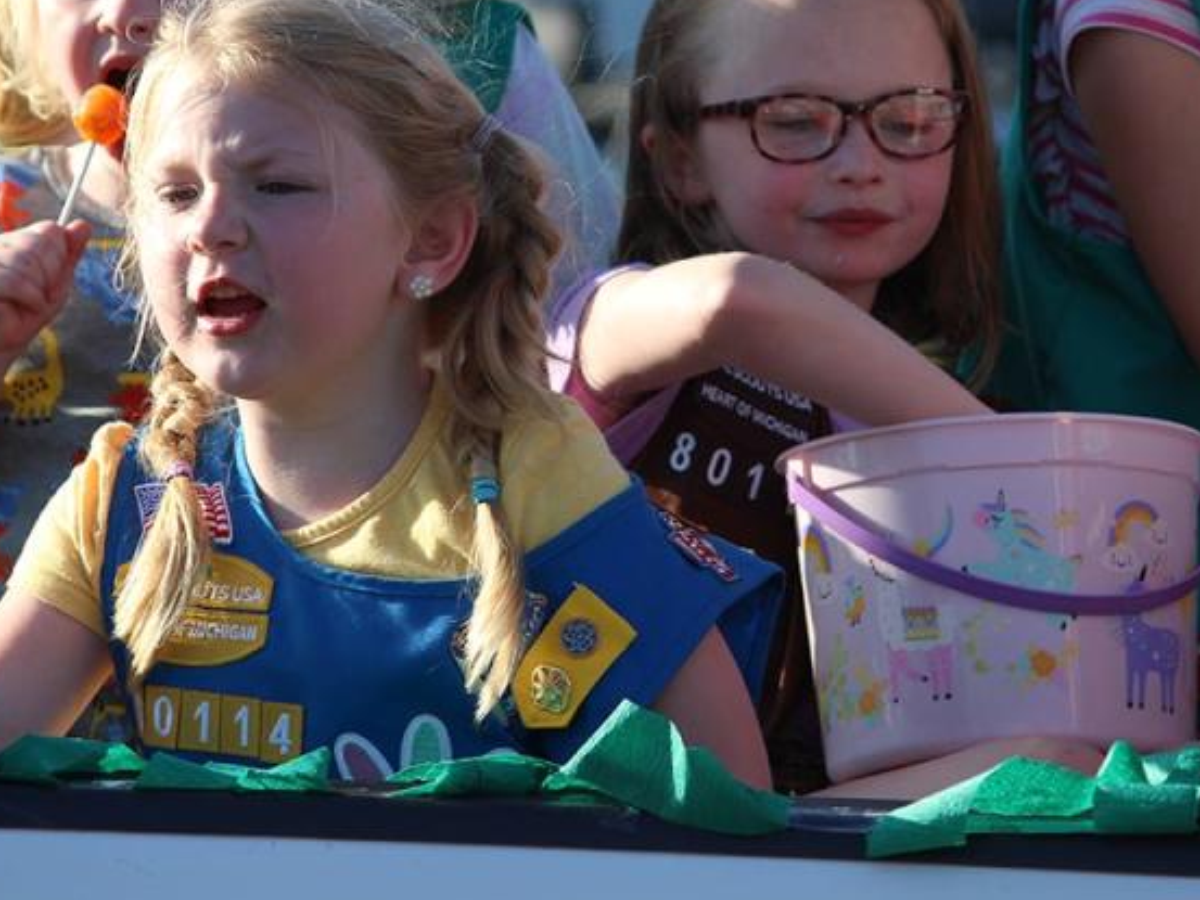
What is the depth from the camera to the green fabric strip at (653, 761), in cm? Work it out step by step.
Edges: (557, 767), (787, 825)
Actual span parallel to the image plane ≈ 15.8 cm
Apparent span = sqrt((787 - 557)^2 + (825 - 767)^2) = 237 px
Focal length ≈ 6240 px
Depth = focal length * actual span / apparent span = 6240 * 15.8 / 237 = 416.0 cm
